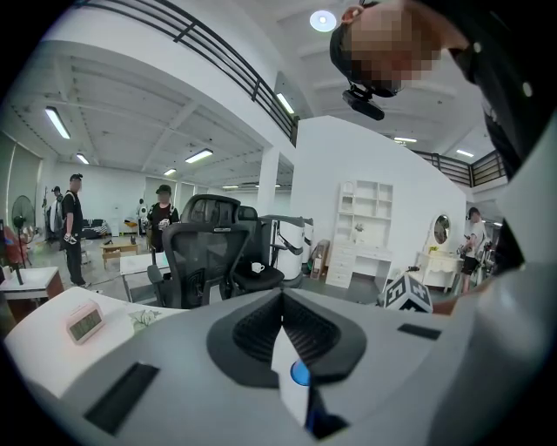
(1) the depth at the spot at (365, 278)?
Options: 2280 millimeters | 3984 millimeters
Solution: 2280 millimeters
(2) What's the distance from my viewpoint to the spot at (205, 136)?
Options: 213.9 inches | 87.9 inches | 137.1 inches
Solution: 87.9 inches
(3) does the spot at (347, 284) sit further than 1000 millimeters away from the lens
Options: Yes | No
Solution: Yes
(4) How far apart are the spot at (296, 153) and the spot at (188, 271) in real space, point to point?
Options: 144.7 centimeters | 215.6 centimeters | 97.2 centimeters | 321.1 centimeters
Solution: 321.1 centimeters
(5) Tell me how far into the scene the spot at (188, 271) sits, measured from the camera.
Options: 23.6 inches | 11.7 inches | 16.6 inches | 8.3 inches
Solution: 23.6 inches
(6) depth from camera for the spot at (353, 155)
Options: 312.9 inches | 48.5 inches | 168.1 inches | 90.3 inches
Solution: 90.3 inches
